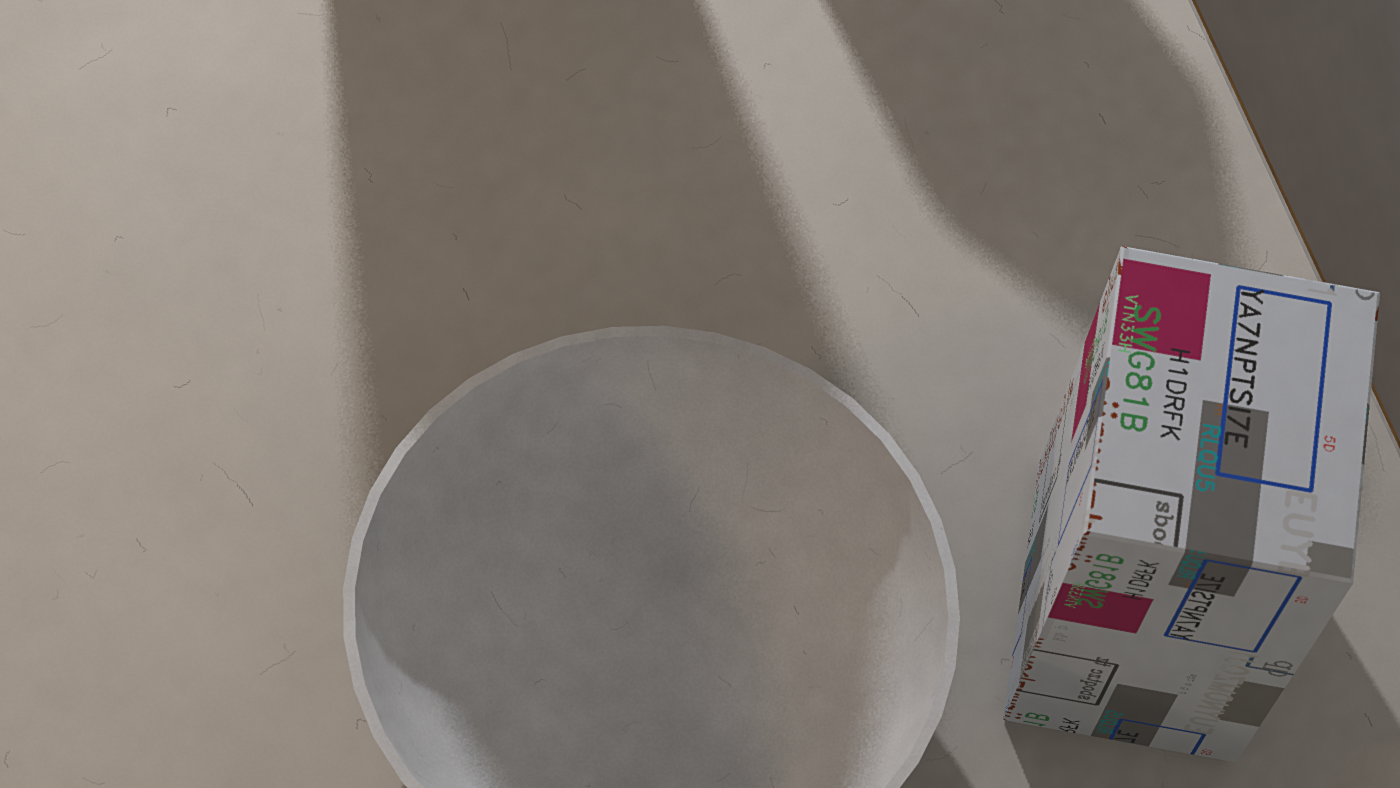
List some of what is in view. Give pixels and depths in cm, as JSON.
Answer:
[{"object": "bowl", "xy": [650, 578], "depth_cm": 89.0}]

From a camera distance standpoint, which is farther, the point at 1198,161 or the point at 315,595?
the point at 1198,161

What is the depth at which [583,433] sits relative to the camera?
0.881m

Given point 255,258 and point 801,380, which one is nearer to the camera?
point 801,380

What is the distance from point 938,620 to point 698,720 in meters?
0.078

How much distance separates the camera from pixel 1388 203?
62.48 inches

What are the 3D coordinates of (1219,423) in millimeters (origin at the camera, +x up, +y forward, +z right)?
(-7, 774, 125)

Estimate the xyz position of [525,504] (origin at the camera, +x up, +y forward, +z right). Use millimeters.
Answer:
(-30, 882, -48)

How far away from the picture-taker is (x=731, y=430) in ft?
2.888

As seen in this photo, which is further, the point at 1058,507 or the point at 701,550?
the point at 701,550

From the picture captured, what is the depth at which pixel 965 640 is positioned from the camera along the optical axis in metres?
0.892

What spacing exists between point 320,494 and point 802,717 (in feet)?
0.488

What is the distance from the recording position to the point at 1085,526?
761 mm

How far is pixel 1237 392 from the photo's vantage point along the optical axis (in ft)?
2.551

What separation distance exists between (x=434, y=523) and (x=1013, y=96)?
230 millimetres

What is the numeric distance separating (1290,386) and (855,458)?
0.435 feet

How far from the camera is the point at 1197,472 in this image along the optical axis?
0.768 meters

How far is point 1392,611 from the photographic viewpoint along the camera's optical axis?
2.960 ft
